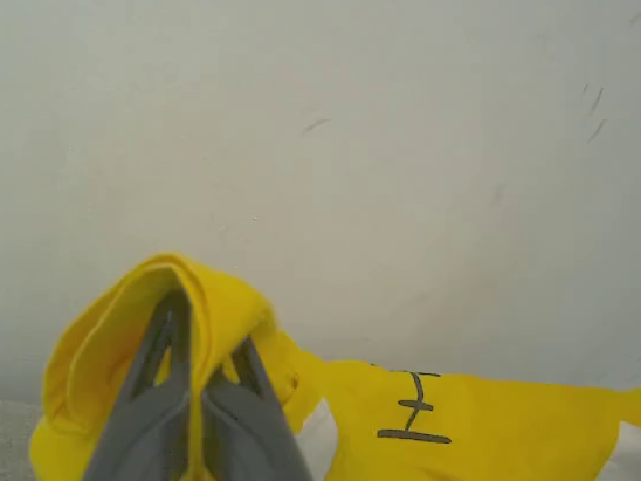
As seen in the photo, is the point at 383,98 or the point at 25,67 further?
the point at 383,98

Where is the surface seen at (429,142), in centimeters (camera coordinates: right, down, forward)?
(6.0, -5.6, 34.3)

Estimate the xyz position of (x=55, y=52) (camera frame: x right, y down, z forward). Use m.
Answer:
(-0.119, -0.086, 0.243)

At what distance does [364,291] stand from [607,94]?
0.18 metres

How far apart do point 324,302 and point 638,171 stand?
0.22 metres

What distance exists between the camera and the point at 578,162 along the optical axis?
39.0cm

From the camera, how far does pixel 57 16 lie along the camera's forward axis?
9.26 inches

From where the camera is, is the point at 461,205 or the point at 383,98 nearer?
the point at 383,98

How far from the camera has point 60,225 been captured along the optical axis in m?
0.29

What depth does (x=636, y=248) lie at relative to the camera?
18.17 inches

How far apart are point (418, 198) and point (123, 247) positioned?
17.8 centimetres

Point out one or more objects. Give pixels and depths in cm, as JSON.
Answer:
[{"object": "garment", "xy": [501, 452], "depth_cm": 31.9}, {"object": "wall", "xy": [54, 54], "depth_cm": 24.4}]

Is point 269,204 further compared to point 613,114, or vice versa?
point 613,114

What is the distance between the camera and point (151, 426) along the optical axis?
0.07 m

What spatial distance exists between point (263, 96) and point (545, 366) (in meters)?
0.35

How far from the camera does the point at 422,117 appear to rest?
33.2 centimetres

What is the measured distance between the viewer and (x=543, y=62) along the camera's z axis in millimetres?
338

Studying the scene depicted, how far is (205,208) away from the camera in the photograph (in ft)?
1.04
